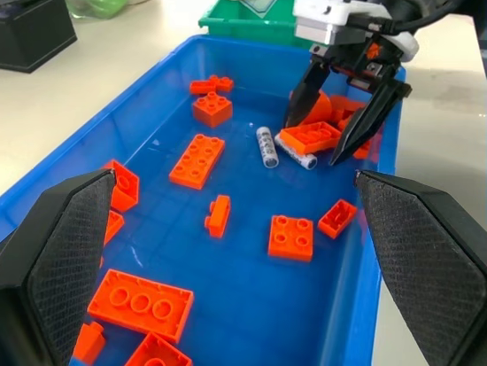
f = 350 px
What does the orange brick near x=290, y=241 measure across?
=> 2.9 centimetres.
